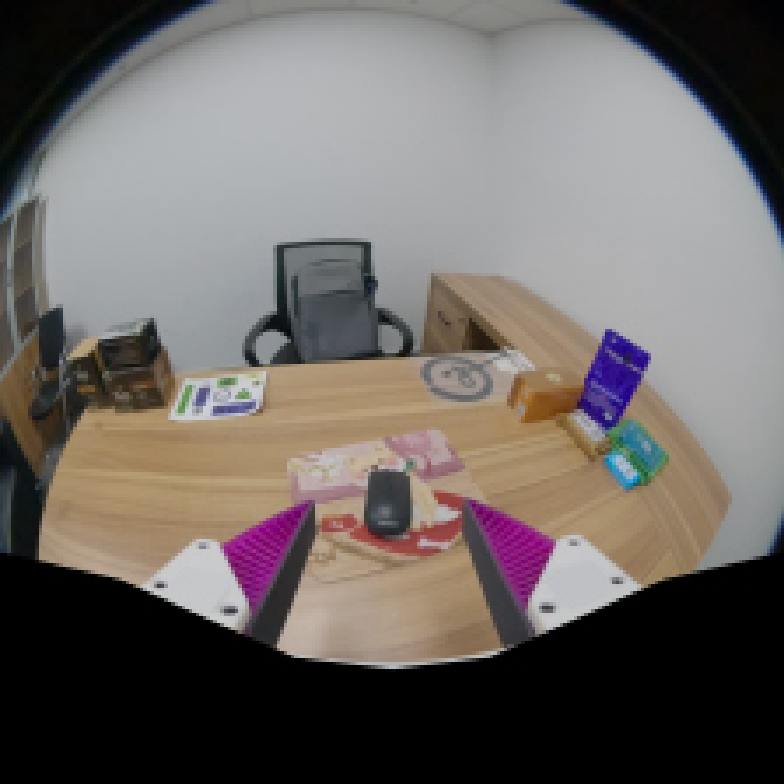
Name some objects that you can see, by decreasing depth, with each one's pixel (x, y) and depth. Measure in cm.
1. wooden cabinet: [453, 323], 121.5 cm
2. black office chair: [292, 260], 115.5 cm
3. grey backpack: [334, 316], 113.3 cm
4. white sticker sheet: [222, 397], 53.9 cm
5. brown cardboard box: [544, 393], 51.8 cm
6. purple box: [617, 369], 50.7 cm
7. blue small box: [621, 467], 43.9 cm
8. pink anime mouse pad: [330, 477], 42.0 cm
9. black computer mouse: [386, 505], 35.6 cm

